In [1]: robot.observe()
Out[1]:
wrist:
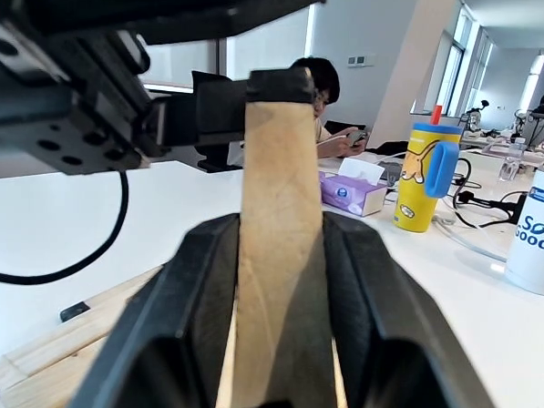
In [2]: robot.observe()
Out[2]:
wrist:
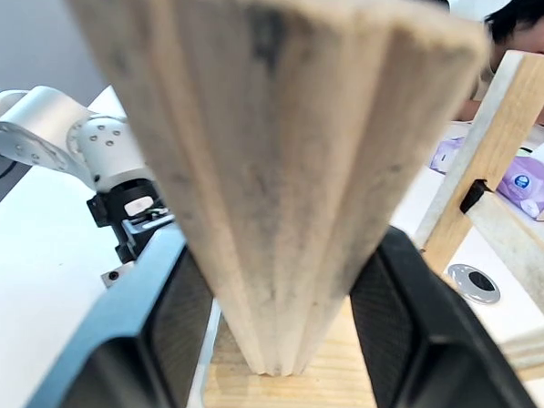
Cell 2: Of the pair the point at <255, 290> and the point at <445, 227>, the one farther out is the point at <445, 227>.
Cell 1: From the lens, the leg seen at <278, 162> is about 99mm away.
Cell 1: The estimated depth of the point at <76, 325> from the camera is 239mm.
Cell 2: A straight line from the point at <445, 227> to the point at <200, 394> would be 219mm long.
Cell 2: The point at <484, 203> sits 180mm from the camera.
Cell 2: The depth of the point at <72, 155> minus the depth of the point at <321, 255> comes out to 170mm.
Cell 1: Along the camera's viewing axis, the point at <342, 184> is 631mm out.
